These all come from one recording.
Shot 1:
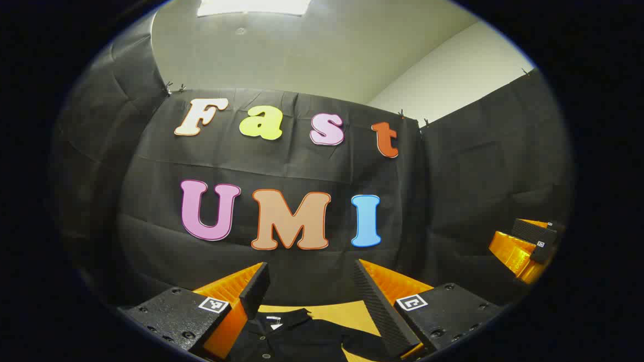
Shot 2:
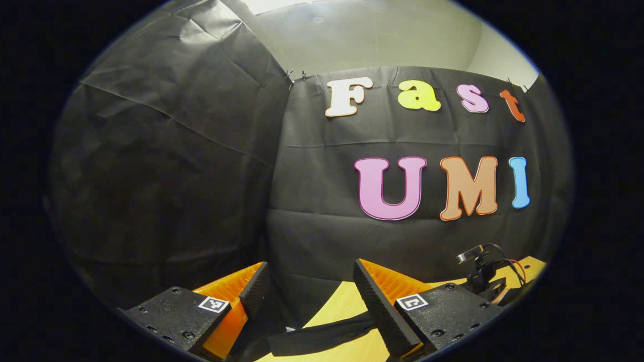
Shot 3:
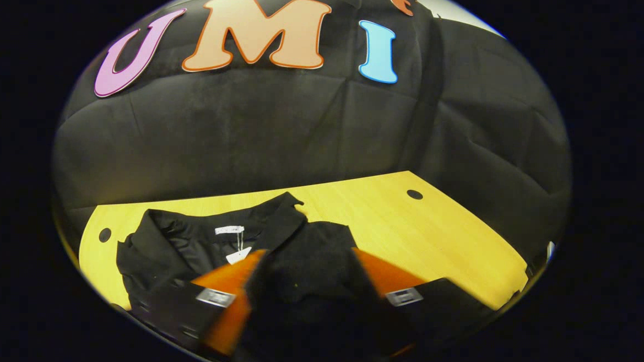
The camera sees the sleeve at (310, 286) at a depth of 0.194 m.
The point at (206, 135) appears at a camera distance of 0.312 m.
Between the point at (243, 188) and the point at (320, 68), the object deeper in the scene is the point at (243, 188).
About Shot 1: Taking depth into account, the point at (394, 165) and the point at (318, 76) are 1.565 m apart.
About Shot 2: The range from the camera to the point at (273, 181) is 0.864 m.
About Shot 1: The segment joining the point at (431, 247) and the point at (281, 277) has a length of 0.755 m.
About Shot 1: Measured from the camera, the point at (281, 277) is 0.638 m away.
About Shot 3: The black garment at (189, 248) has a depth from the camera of 0.195 m.
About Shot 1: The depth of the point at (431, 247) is 0.725 m.
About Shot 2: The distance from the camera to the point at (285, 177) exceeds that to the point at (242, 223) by 0.302 m.
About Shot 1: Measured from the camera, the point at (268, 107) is 0.843 m away.
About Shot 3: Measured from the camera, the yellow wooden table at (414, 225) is 0.322 m away.
